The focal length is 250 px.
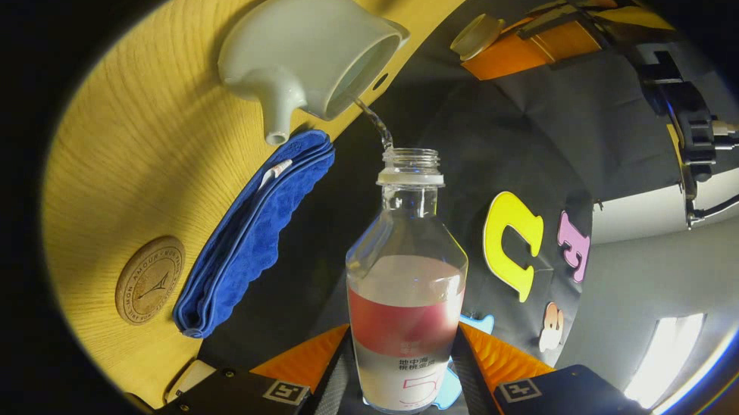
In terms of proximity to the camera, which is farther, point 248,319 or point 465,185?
point 465,185

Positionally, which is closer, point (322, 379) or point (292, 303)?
point (322, 379)

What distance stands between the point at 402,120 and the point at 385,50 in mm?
478

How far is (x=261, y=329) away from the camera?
38.0 cm

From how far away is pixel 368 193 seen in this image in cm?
54.0

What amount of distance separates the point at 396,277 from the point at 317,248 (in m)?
0.399

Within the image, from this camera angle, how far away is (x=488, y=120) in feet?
1.881

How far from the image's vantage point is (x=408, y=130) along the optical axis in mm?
557

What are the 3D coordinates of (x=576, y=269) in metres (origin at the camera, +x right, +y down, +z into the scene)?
(0.878, 0.292, 0.737)

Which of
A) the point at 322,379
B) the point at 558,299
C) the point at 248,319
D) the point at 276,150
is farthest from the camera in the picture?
the point at 558,299

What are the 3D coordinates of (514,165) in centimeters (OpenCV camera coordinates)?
(40.4, -14.3, 59.8)

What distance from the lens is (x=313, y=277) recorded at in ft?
1.455

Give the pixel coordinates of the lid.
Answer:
(477, 35)

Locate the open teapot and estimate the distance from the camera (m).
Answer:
(308, 57), 0.076 m

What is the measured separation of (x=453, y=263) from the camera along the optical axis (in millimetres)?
92

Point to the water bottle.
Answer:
(406, 298)

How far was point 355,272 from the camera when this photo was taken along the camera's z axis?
3.84 inches

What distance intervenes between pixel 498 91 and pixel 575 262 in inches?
32.96

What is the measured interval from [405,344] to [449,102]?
0.632 meters

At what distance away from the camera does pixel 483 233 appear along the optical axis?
59.3cm
